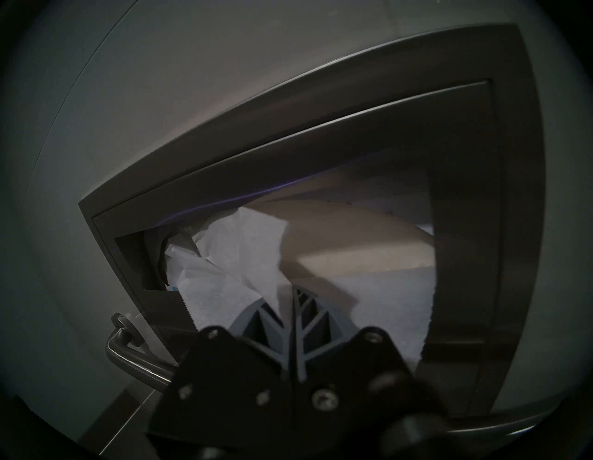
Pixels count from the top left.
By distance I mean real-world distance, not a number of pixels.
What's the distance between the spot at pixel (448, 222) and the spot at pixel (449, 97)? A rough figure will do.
6 centimetres.

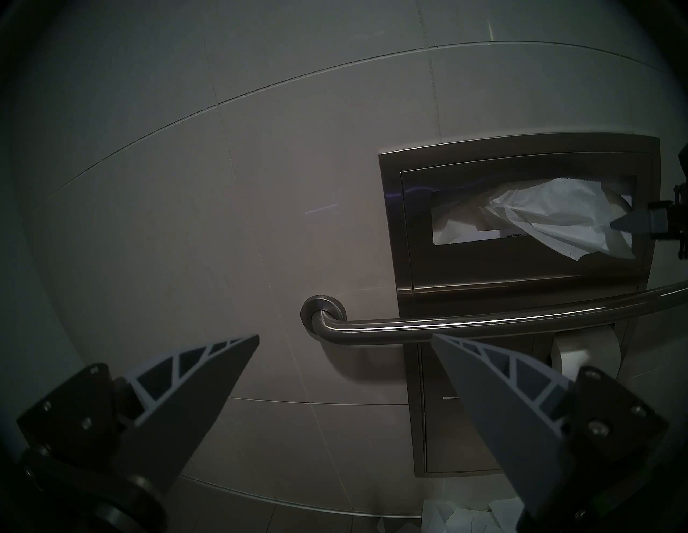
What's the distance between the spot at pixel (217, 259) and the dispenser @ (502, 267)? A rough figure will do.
47 centimetres.

